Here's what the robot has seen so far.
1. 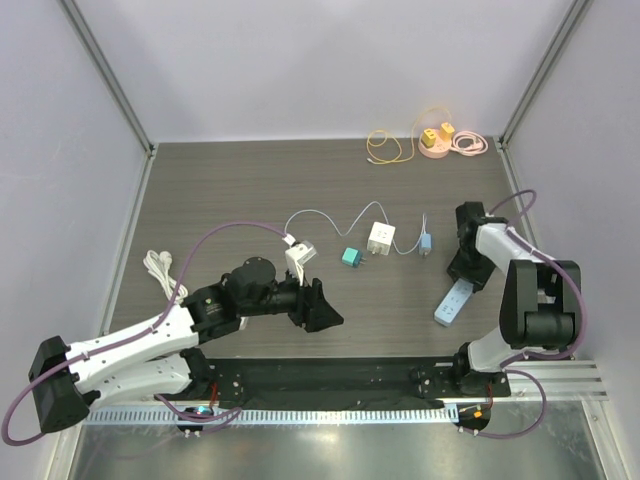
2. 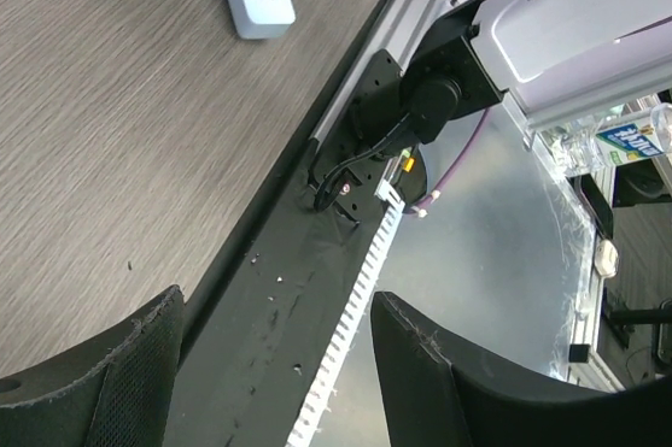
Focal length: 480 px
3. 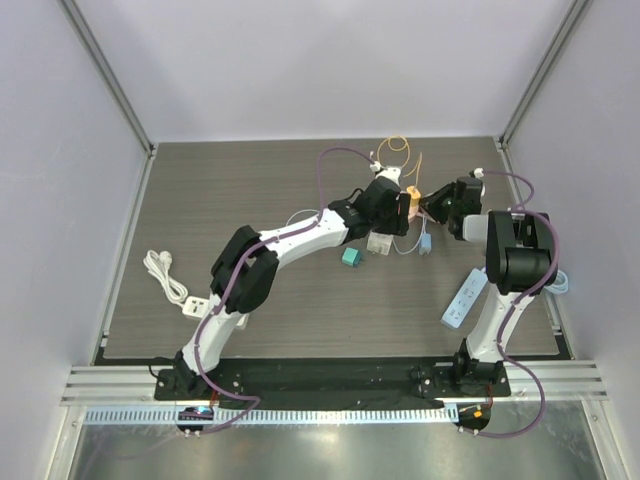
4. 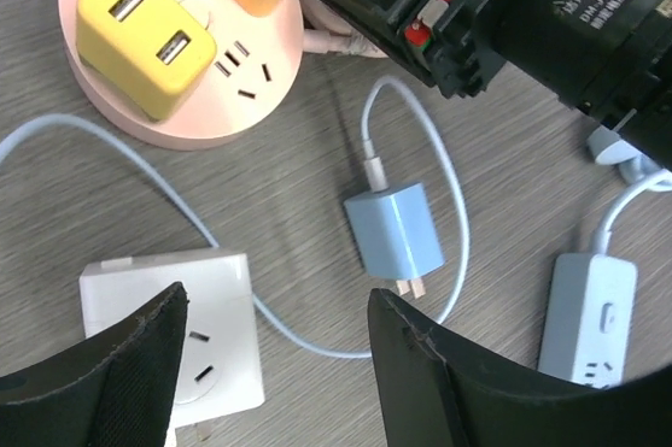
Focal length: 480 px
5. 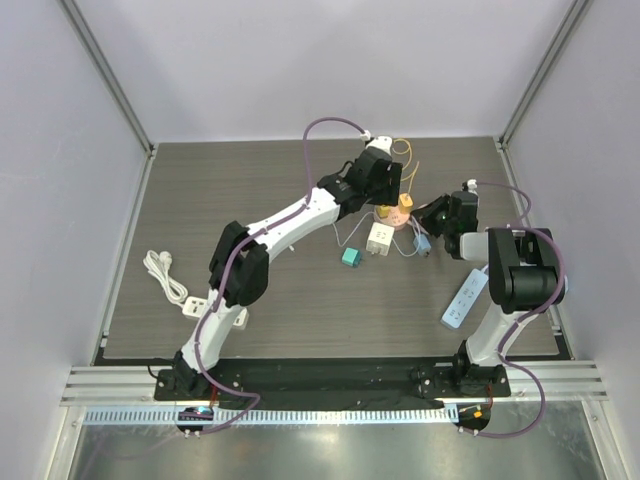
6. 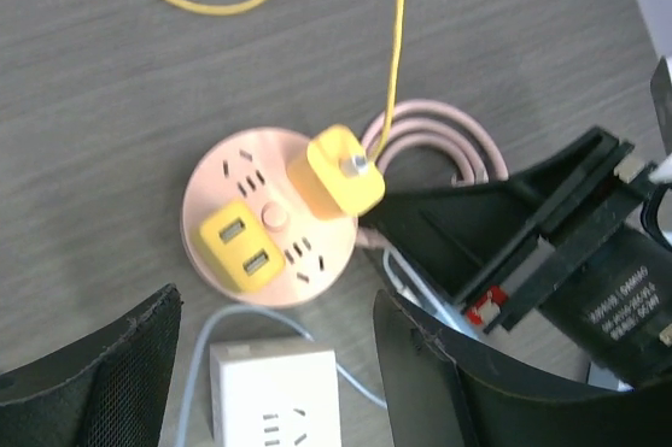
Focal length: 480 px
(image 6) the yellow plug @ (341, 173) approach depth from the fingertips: 89 millimeters
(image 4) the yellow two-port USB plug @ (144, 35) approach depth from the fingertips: 67 millimeters
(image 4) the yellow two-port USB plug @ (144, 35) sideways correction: 44 millimeters to the left
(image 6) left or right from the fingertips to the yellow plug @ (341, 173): right
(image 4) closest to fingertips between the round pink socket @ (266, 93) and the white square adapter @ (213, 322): the white square adapter
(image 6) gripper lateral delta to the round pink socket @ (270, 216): 7 millimeters to the left
